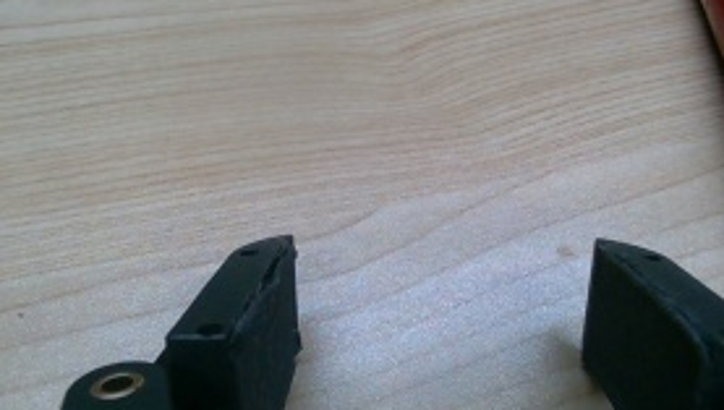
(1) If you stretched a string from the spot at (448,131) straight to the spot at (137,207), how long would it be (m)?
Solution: I'd say 0.073 metres.
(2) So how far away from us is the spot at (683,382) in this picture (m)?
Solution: 0.065 metres.
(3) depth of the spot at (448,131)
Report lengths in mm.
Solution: 138 millimetres from the camera.
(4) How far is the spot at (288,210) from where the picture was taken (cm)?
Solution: It's about 12.6 centimetres away.
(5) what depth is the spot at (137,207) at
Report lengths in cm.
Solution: 12.8 centimetres from the camera.
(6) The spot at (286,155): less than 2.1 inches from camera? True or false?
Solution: false
